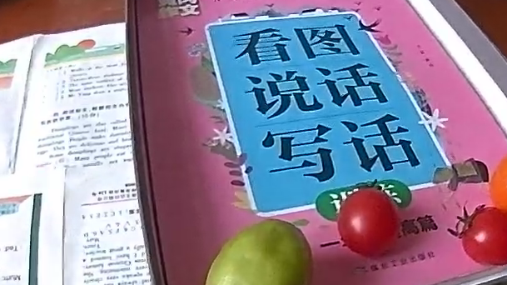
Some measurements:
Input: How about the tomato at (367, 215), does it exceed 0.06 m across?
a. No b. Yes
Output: a. No
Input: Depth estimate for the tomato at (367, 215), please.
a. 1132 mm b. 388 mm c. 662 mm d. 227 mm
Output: d. 227 mm
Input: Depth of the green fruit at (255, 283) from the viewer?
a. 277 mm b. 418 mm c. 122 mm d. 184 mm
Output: d. 184 mm
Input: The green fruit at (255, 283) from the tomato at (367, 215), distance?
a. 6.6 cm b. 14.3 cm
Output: a. 6.6 cm
